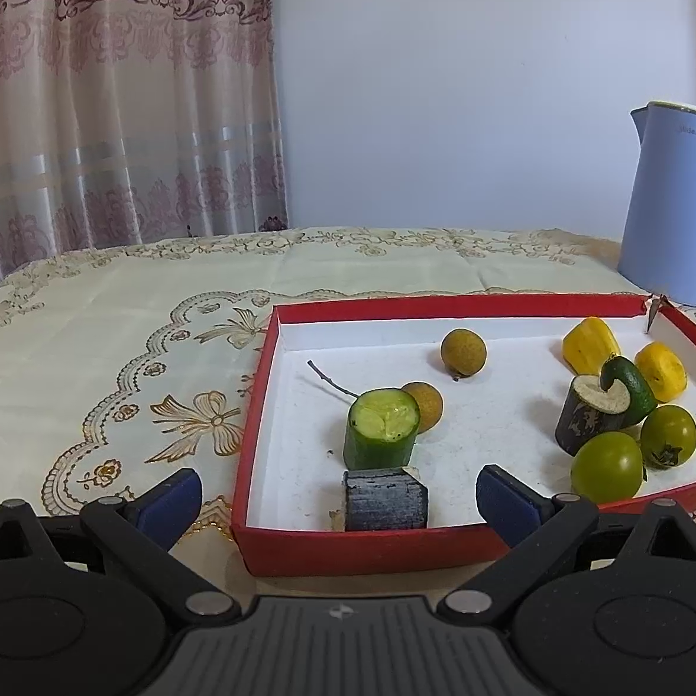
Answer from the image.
**Question:** If you measured from the camera, would the cut green fruit seen at <384, 417> or the dark grey block seen at <381, 500> be closer? Return JSON.
**Answer:** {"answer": "dark grey block"}

**Question:** what's the real distance the cut green fruit seen at <384, 417> to the dark grey block seen at <381, 500>
Give it in mm. Return JSON.
**Answer:** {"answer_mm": 48}

**Question:** Width of the dark grey block seen at <381, 500> please. Give it in mm. Return JSON.
**Answer:** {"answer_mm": 29}

